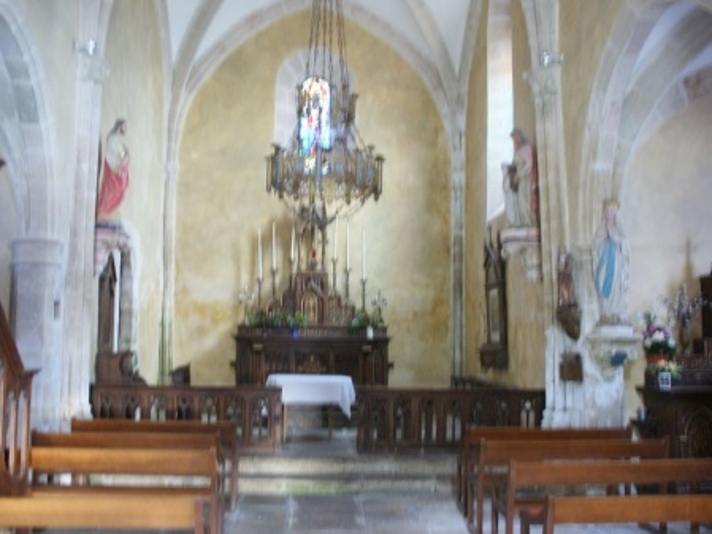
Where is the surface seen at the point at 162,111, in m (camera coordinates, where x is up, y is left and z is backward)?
(2.89, 3.60, -15.24)

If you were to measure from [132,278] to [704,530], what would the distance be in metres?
8.12

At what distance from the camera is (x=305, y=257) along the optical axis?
15.5 metres

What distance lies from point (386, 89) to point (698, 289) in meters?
7.41

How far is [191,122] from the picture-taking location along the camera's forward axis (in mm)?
16186

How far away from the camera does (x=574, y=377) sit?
9.52m

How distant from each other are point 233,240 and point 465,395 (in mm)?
7568

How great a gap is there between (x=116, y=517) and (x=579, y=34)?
7.75 meters

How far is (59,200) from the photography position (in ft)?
30.4

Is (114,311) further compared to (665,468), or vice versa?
(114,311)

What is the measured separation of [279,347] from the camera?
47.4 ft

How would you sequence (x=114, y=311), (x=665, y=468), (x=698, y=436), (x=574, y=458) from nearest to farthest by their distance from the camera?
(x=665, y=468) < (x=574, y=458) < (x=698, y=436) < (x=114, y=311)

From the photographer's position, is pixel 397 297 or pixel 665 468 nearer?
pixel 665 468

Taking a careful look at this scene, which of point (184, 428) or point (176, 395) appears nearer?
point (184, 428)

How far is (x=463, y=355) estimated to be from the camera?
15.8 meters

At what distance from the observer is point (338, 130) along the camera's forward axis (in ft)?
38.9

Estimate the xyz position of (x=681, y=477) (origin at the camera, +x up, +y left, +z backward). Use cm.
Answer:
(-150, -231, -591)

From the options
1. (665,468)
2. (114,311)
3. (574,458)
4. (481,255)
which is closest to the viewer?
(665,468)

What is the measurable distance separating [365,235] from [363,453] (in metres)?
7.35

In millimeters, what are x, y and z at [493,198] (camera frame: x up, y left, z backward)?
(1131, -2286, -13744)

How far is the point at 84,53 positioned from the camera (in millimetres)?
9763

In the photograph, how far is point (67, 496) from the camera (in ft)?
14.0

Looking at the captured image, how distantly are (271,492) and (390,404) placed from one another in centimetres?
173
